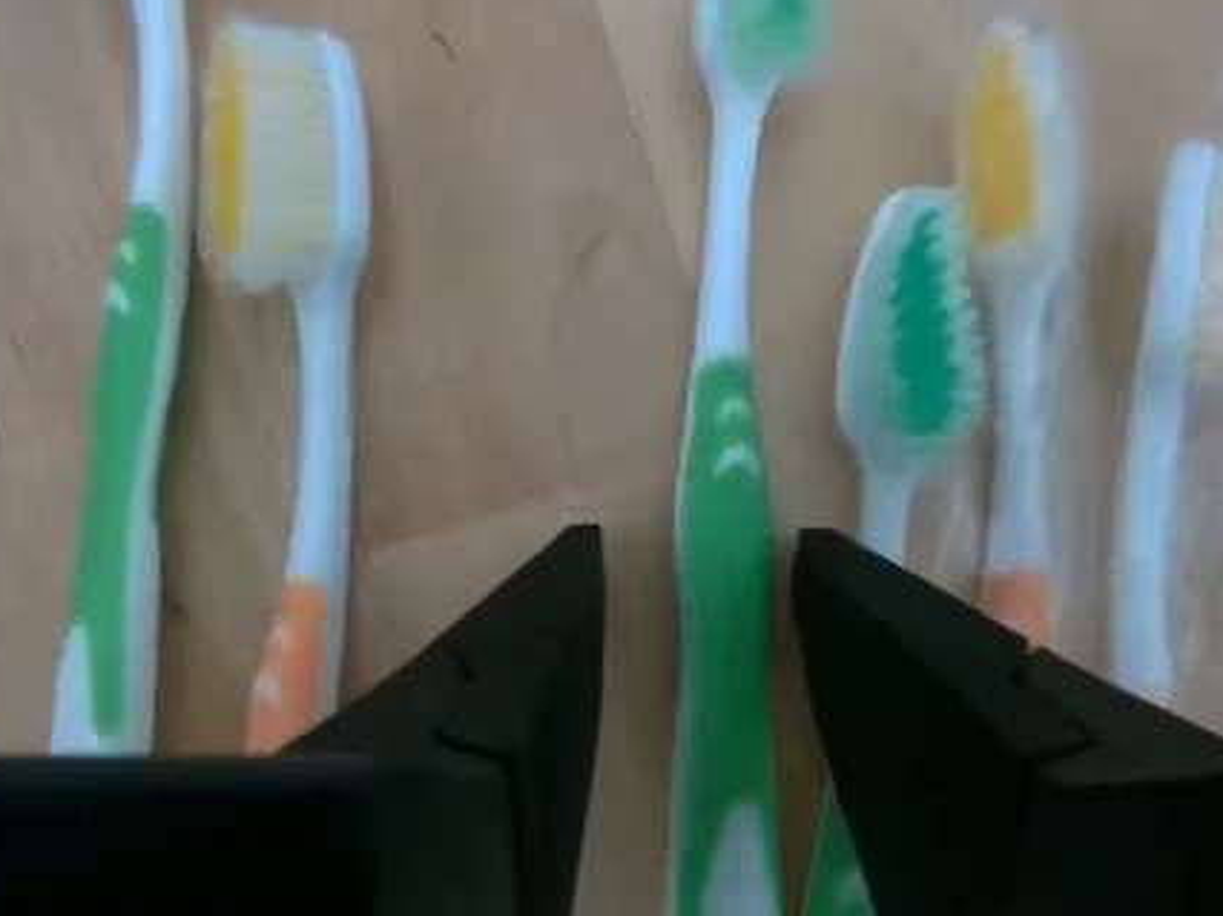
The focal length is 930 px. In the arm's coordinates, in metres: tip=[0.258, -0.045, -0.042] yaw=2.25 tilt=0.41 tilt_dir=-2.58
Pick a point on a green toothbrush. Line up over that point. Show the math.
Green toothbrush: pixel (724, 432)
Going straight down, the gripper lands at: (692, 563)
Offset right in the image ≈ 0.003 m
Offset up in the image ≈ 0.015 m
Image right, in the arm's axes = (cos(yaw), sin(yaw)) = (cos(2.25), sin(2.25)) = (-0.628, 0.778)
Image up, in the arm's axes = (-sin(yaw), cos(yaw)) = (-0.778, -0.628)
Move = offset right × image right + offset up × image up = 0.003 × (-0.628, 0.778) + 0.015 × (-0.778, -0.628) = (-0.014, -0.007) m
Target = tip + move = (0.258, -0.045) + (-0.014, -0.007) = (0.244, -0.052) m
Length of the move = √((-0.014)² + (-0.007)²) = 0.016 m
Lined up to begin with (within 0.02 m)? 0.016 < 0.02, so yes
